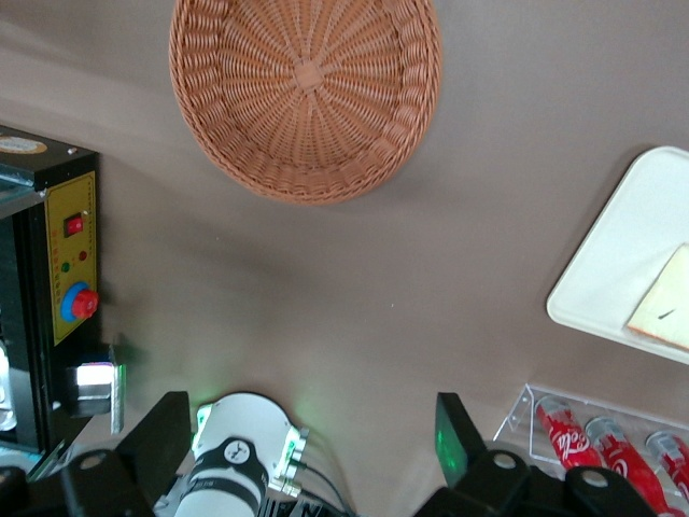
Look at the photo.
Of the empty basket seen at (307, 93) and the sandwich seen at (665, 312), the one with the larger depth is the sandwich.
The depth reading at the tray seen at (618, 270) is 58 cm.
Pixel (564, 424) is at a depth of 63 cm.
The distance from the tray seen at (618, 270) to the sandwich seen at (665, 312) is 11 cm.
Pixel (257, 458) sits 63 cm from the camera.
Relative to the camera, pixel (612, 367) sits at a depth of 65 cm.
